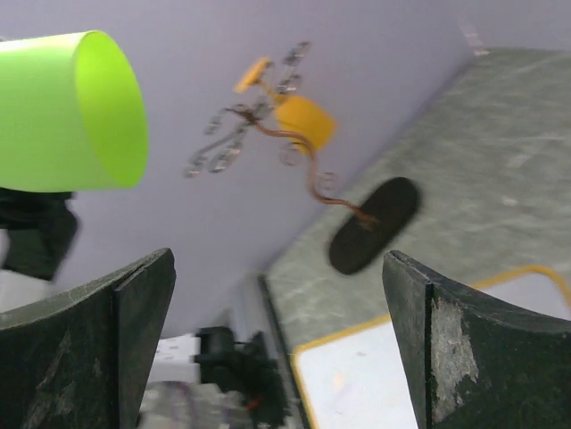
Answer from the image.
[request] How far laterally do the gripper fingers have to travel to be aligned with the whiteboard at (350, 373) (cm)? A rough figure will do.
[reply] right by 7
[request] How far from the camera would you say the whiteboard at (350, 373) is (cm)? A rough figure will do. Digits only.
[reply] 39
